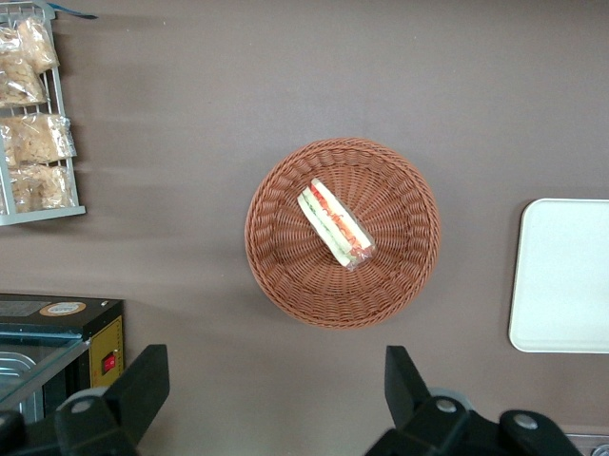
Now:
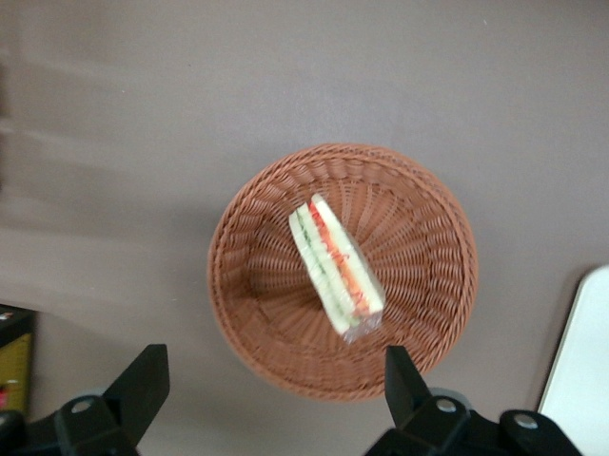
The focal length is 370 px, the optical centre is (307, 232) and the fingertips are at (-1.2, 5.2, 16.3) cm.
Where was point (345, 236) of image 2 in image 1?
[339, 203]
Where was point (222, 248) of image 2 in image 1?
[253, 227]
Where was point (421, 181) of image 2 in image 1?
[386, 157]
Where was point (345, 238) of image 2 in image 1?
[339, 204]
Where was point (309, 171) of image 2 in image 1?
[307, 163]
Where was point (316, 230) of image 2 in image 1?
[318, 203]
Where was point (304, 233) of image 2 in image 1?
[310, 206]
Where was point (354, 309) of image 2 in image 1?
[351, 248]
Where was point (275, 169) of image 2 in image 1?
[282, 165]
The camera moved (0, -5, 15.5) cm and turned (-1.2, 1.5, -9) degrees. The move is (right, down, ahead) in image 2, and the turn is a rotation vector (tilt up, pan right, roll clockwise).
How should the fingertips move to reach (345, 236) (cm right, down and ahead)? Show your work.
In image 1: (339, 203)
Lens distortion: small
With the camera's turn undone = (339, 203) rotated by (1.2, -1.5, 9) degrees = (334, 200)
Parallax in y = 200 − 236 = -36 px
Pixels from centre = 200 − 232 = -32 px
Depth = (focal length × move down − pixels from centre × move ahead) / parallax = (370 × (-5) − (-32) × 15.5) / (-36) = (-1850 − (-496)) / (-36) = -1354 / (-36) = 37.6 cm
Right of the camera = (x − centre x) × depth / focal length = (345 − 307) × 37.6 / 370 = 3.9 cm
Down from the camera = (y − centre y) × depth / focal length = (236 − 232) × 37.6 / 370 = 0.4 cm
From the fingertips = (right, down, depth) − fingertips = (3.9, 0.4, 37.6) − (-1.2, 5.2, 16.3) = (5.1, -4.8, 21.3) cm
Between the fingers? no
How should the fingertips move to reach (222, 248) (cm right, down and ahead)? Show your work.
In image 1: (253, 227)
Lens distortion: small
With the camera's turn undone = (253, 227) rotated by (1.2, -1.5, 9) degrees = (245, 210)
Parallax in y = 210 − 248 = -38 px
Pixels from centre = 210 − 232 = -22 px
Depth = (focal length × move down − pixels from centre × move ahead) / parallax = (370 × (-5) − (-22) × 15.5) / (-38) = (-1850 − (-341)) / (-38) = -1509 / (-38) = 39.7 cm
Right of the camera = (x − centre x) × depth / focal length = (222 − 307) × 39.7 / 370 = -9.1 cm
Down from the camera = (y − centre y) × depth / focal length = (248 − 232) × 39.7 / 370 = 1.7 cm
From the fingertips = (right, down, depth) − fingertips = (-9.1, 1.7, 39.7) − (-1.2, 5.2, 16.3) = (-7.9, -3.5, 23.4) cm
Between the fingers? no
